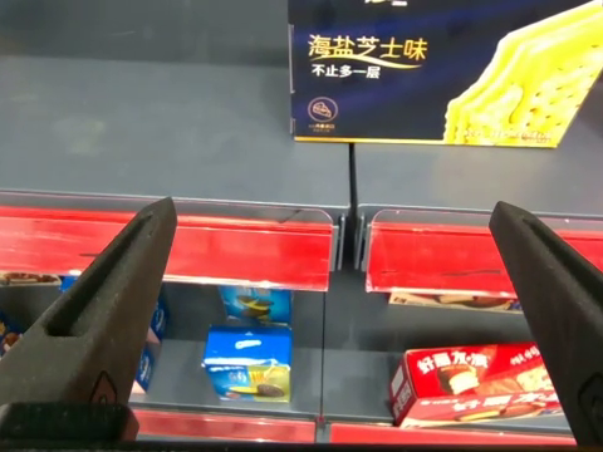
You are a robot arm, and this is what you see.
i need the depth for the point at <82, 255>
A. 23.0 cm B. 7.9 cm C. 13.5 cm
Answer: A
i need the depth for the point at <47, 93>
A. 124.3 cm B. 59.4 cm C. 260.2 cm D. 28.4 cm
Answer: D
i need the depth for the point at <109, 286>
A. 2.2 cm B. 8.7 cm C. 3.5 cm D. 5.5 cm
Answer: B
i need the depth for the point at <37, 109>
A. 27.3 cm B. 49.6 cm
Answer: A
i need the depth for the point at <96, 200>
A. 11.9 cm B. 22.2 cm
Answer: B
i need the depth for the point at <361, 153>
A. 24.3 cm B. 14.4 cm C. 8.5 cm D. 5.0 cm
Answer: A
